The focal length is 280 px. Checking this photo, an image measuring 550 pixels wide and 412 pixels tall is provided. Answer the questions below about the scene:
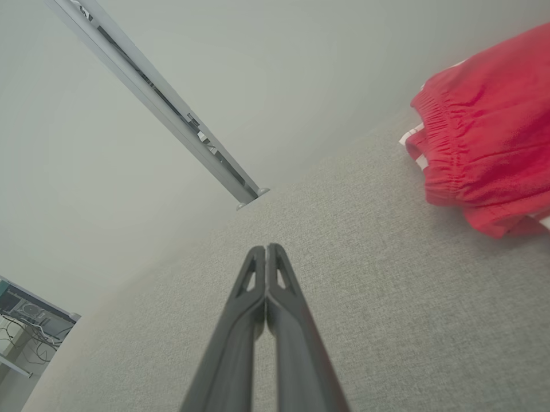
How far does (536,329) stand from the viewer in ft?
0.43

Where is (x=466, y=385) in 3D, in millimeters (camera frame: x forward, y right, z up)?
(134, 91, -86)

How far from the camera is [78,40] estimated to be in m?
0.48

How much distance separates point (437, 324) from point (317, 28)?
51.4 centimetres

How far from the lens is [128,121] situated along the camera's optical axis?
0.58 meters

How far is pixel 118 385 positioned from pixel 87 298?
0.79 meters

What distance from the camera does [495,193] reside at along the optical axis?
160 mm

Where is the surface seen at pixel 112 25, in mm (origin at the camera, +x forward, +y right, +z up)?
(467, -285, 317)

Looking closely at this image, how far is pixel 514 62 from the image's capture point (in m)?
0.19

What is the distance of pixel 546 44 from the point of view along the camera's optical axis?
0.595ft

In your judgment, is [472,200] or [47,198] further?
[47,198]

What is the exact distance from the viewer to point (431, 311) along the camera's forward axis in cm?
16.6

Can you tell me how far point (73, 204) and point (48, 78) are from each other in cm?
31.4

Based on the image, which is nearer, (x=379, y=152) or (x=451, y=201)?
(x=451, y=201)

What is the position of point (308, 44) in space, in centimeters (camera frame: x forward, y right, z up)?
(51.4, 6.1, 29.7)

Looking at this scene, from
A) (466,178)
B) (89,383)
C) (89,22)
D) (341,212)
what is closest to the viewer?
(466,178)

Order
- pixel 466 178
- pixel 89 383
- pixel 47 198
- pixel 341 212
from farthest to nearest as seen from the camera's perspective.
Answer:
pixel 47 198, pixel 89 383, pixel 341 212, pixel 466 178

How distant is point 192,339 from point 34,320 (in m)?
1.47

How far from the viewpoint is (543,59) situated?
0.584ft

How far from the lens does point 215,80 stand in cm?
54.3

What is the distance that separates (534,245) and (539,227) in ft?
0.04

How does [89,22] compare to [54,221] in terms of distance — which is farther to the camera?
[54,221]
